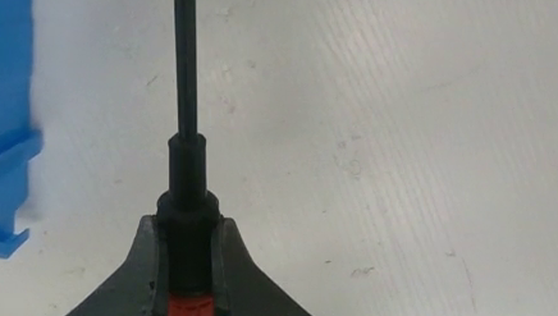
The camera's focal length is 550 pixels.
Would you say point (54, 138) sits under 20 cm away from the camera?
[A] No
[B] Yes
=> A
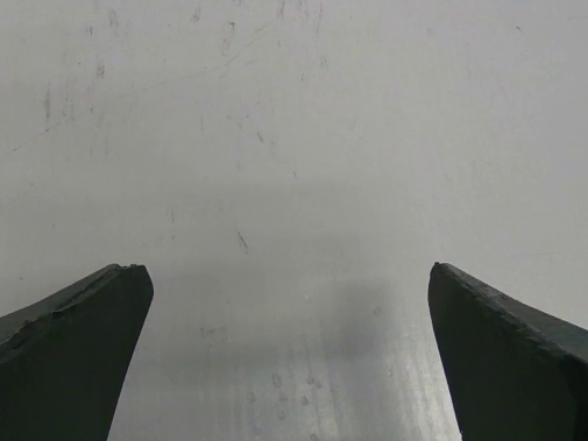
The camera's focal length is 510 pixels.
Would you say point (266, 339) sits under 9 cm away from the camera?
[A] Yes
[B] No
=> B
